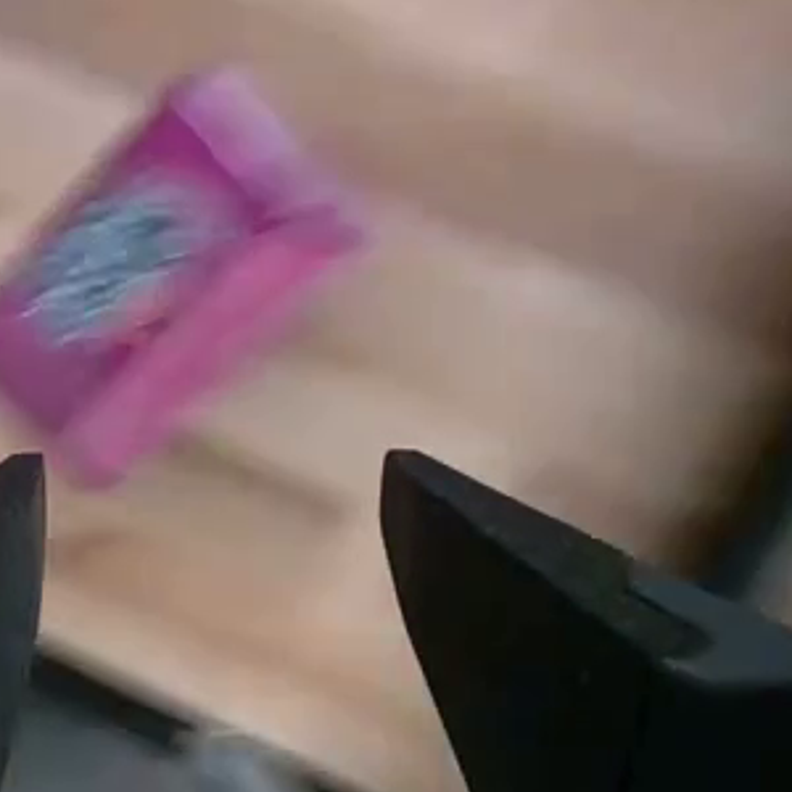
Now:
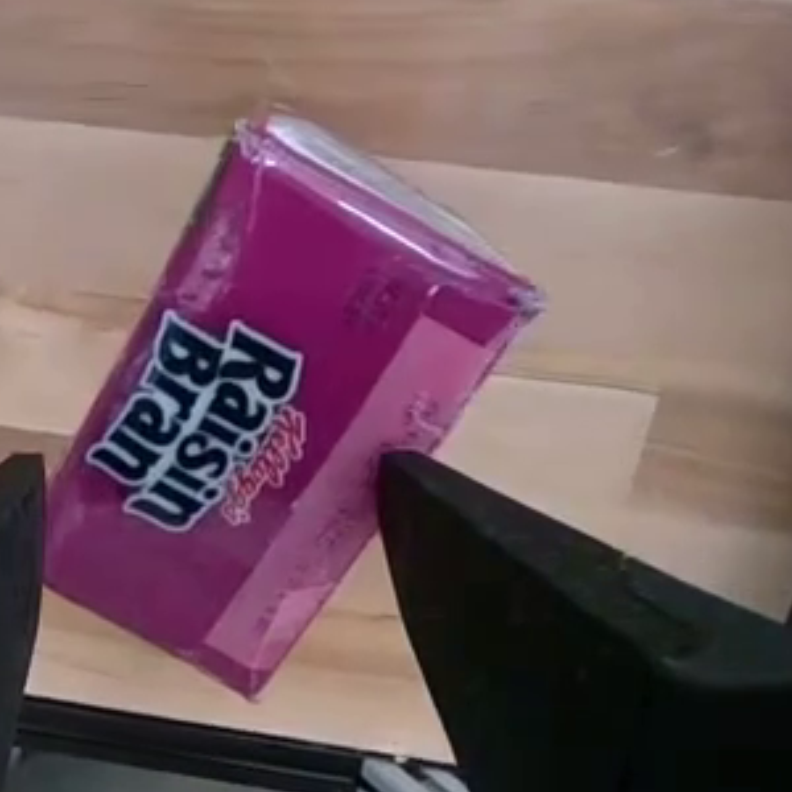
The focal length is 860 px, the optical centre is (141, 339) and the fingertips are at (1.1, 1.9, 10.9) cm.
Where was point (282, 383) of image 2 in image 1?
[161, 250]
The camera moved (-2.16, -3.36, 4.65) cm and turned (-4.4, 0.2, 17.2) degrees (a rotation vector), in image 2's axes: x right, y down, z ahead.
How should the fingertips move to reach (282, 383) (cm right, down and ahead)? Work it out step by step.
In image 1: (161, 250)
Lens distortion: small
Without the rotation = (161, 250) rotated by (4.4, -0.2, -17.2) degrees = (121, 182)
Disparity in y = 182 − 383 = -201 px
Pixels from centre = 182 − 339 = -157 px
Depth = (focal length × move down − pixels from centre × move ahead) / disparity = (860 × (-3.36) − (-157) × 4.65) / (-201) = (-2889.6 − (-730.05)) / (-201) = -2159.55 / (-201) = 10.7 cm
Right of the camera = (x − centre x) × depth / focal length = (282 − 141) × 10.7 / 860 = 1.8 cm
Down from the camera = (y − centre y) × depth / focal length = (383 − 339) × 10.7 / 860 = 0.5 cm
Offset = (right, down, depth) − fingertips = (1.8, 0.5, 10.7) − (1.1, 1.9, 10.9) = (0.7, -1.4, -0.2) cm
Would closing now pinch that exact spot? maybe
